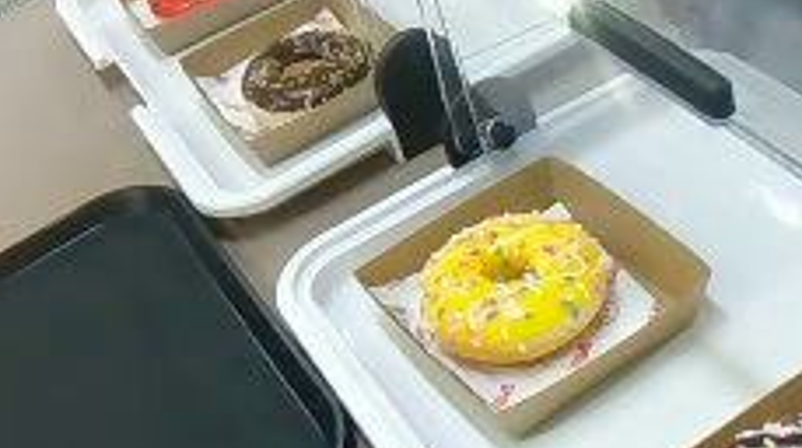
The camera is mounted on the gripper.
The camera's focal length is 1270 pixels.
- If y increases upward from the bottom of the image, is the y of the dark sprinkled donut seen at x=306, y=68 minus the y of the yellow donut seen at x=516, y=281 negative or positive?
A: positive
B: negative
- A
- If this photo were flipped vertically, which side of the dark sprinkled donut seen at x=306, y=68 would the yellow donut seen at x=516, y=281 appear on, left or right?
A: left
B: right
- B
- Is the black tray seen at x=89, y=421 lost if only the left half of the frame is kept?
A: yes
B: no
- B
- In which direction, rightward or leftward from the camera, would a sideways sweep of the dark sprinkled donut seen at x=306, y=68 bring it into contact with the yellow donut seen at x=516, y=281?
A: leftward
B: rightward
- B
